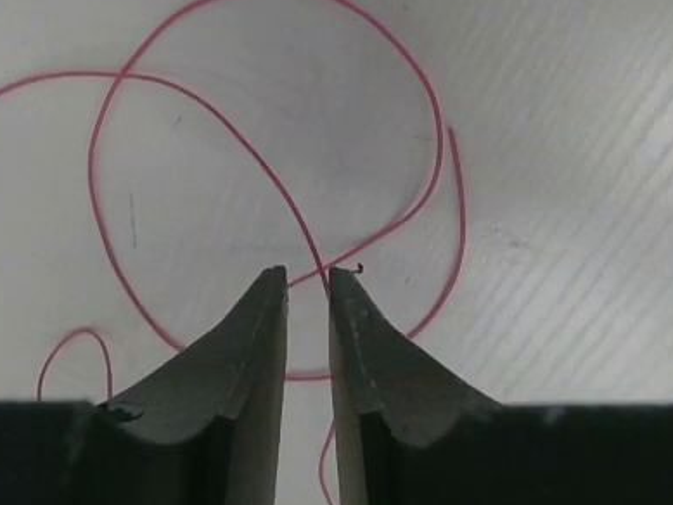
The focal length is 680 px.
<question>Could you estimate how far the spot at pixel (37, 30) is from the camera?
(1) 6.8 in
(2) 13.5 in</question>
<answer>1</answer>
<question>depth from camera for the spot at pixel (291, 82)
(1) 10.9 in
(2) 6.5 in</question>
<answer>2</answer>
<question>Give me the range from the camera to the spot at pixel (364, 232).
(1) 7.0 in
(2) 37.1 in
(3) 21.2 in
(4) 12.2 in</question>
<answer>1</answer>
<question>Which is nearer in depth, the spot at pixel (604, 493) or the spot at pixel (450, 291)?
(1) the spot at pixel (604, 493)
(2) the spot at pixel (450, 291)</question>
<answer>1</answer>
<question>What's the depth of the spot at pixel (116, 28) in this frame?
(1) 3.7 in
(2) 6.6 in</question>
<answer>2</answer>
